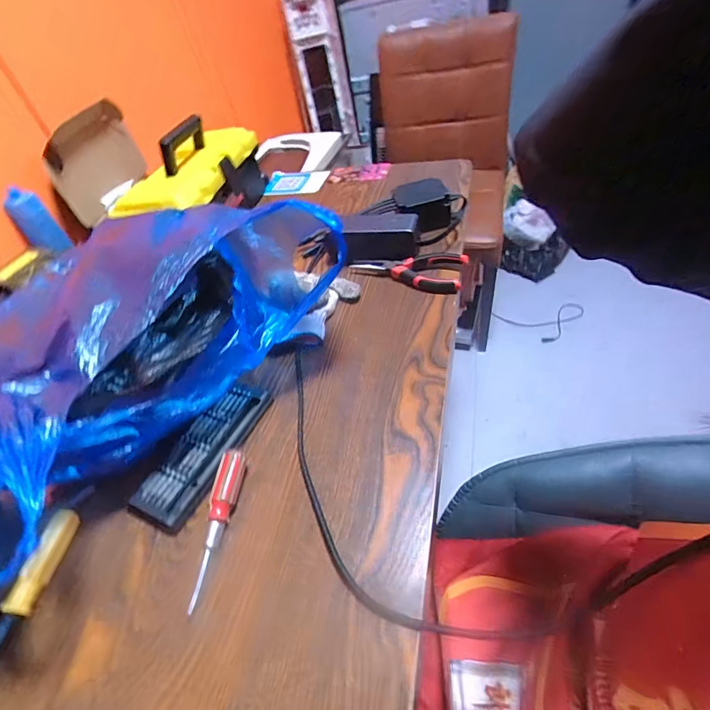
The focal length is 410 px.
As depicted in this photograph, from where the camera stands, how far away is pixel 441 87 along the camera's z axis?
111.8 centimetres

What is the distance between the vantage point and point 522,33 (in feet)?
3.091

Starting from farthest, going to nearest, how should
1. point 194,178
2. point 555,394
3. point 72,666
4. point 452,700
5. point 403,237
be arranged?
point 555,394 > point 194,178 > point 403,237 > point 452,700 > point 72,666

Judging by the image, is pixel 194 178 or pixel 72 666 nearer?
pixel 72 666

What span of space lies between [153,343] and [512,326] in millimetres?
1188

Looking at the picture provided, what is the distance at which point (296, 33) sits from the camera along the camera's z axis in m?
1.283

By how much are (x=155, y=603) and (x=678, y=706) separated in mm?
347

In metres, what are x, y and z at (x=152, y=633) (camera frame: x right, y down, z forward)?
(-0.154, 0.212, 0.313)

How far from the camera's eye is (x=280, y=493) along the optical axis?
37.1 centimetres

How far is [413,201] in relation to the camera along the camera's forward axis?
1.936 feet

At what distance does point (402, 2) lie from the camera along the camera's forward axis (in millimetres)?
1088

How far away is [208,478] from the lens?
0.387 m

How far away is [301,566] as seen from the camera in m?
0.327

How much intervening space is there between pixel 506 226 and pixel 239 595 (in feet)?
4.501

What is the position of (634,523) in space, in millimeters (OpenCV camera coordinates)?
(319, 193, 470)

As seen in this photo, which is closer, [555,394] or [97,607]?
[97,607]

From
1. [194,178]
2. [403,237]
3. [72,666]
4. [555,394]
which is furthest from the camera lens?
[555,394]

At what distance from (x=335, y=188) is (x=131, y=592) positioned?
0.662m

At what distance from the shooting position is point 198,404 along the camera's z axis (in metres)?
0.386

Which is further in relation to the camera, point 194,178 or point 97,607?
point 194,178

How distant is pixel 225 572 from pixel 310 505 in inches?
3.30

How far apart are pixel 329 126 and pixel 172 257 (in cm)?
138.2

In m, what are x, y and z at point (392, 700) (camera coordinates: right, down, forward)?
(0.024, 0.221, 0.263)
